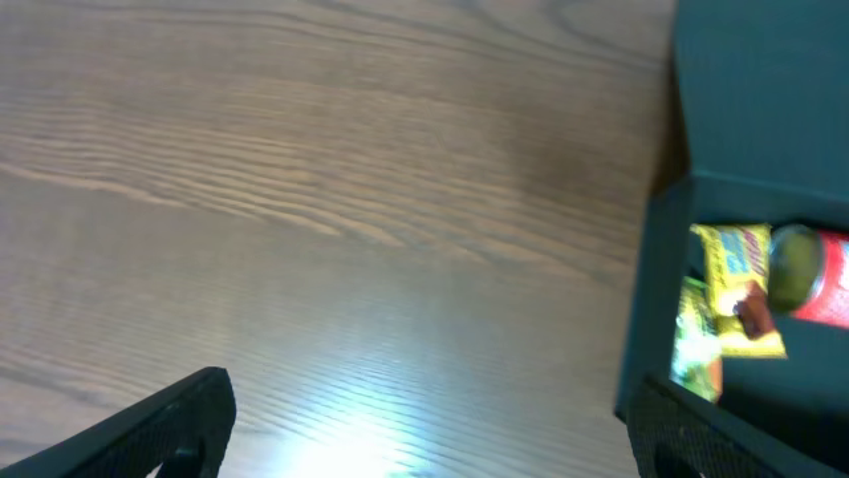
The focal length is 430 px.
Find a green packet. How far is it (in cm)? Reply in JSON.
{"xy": [697, 352], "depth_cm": 31.3}
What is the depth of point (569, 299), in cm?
36.6
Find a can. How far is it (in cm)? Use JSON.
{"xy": [809, 252], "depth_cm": 29.7}
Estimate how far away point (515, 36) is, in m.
0.410
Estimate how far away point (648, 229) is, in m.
0.364
